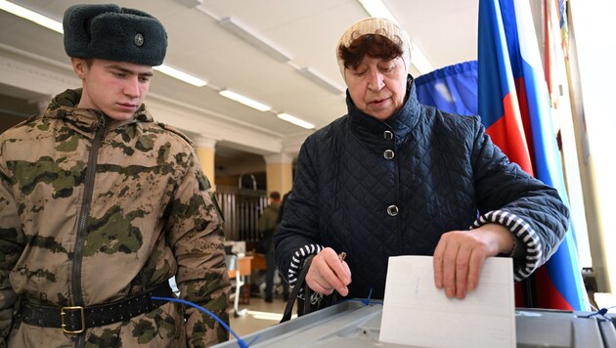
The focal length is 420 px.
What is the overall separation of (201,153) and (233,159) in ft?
14.7

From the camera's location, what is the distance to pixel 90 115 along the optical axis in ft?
3.45

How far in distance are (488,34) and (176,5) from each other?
339 cm

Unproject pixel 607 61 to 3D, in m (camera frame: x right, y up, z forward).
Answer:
(1.04, 0.39, 1.46)

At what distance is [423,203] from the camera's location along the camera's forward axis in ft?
3.16

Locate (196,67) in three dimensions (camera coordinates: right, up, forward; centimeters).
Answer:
(-149, 141, 556)

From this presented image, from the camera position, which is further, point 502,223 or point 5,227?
point 5,227

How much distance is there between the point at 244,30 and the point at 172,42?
93 cm

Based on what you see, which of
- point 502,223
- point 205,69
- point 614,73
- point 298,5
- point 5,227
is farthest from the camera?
point 205,69

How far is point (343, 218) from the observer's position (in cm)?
101

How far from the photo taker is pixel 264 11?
4141mm

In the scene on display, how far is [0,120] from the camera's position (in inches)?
293

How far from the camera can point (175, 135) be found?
1211 millimetres

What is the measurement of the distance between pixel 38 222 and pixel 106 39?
18.5 inches

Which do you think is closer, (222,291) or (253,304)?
(222,291)

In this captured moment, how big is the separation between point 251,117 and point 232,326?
461 centimetres

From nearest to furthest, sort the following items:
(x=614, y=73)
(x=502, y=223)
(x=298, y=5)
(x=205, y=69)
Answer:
(x=502, y=223)
(x=614, y=73)
(x=298, y=5)
(x=205, y=69)

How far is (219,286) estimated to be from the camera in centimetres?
110

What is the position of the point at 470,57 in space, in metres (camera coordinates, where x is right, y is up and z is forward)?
(2.17, 1.56, 5.58)

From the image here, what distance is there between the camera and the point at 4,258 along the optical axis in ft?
3.28

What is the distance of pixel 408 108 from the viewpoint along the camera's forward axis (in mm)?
1010

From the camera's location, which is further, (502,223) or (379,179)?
(379,179)

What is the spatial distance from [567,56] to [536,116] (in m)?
0.92
